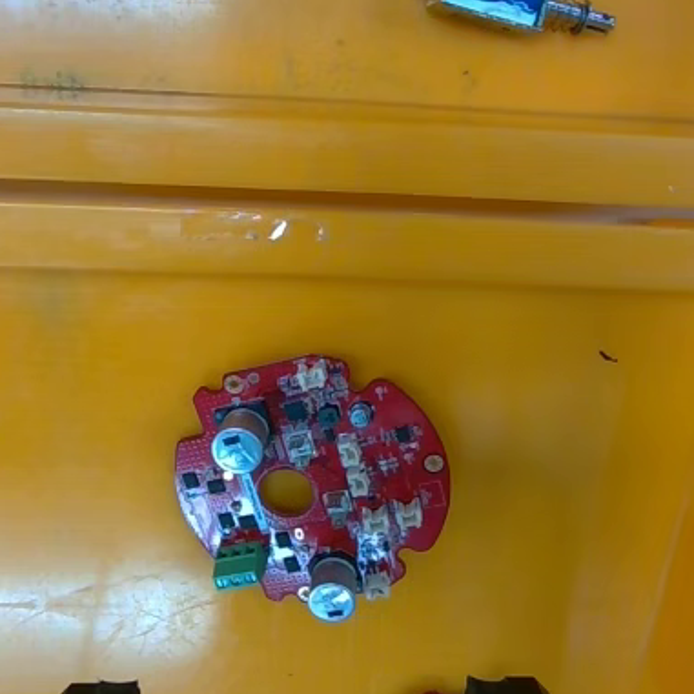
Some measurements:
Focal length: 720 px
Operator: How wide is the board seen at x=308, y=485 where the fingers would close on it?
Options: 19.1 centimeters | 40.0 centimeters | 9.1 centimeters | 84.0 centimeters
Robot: 9.1 centimeters
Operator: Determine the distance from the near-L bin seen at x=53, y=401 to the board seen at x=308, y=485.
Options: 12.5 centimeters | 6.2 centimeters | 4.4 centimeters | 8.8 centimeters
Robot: 8.8 centimeters
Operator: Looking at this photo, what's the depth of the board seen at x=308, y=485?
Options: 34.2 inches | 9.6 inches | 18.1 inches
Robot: 9.6 inches
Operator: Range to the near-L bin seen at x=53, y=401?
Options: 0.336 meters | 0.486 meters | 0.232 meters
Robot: 0.232 meters
